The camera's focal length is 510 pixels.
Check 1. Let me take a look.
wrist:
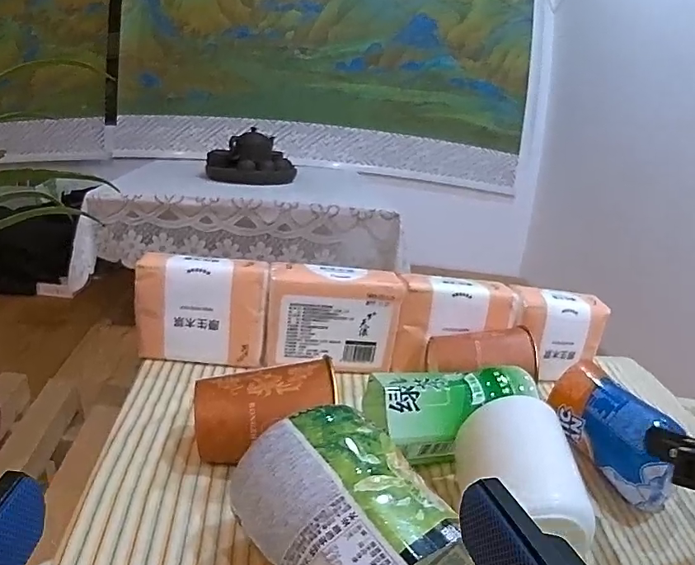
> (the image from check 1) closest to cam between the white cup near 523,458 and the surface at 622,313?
The white cup near 523,458
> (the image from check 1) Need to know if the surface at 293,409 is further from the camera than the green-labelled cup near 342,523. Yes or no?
Yes
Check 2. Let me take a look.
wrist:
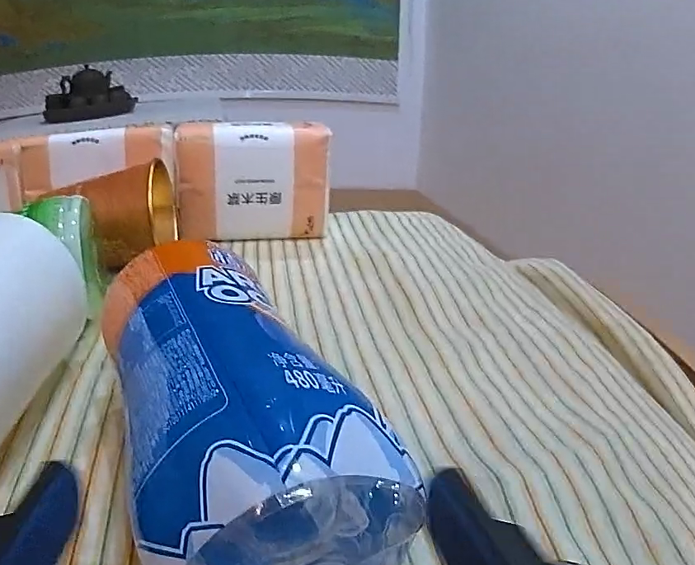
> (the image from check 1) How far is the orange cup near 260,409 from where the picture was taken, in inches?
11.4 in
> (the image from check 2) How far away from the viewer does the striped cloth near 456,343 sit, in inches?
10.2 in
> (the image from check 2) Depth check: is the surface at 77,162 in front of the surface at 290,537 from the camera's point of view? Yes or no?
No
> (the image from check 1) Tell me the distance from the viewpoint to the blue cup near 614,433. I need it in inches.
13.0 in
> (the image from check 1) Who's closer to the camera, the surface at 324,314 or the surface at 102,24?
The surface at 324,314
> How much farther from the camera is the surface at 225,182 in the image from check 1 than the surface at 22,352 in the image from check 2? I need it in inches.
44.3 in
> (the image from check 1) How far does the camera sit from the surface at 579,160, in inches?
62.7 in
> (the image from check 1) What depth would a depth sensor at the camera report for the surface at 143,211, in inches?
41.6 in
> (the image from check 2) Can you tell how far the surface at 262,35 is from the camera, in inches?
61.3 in
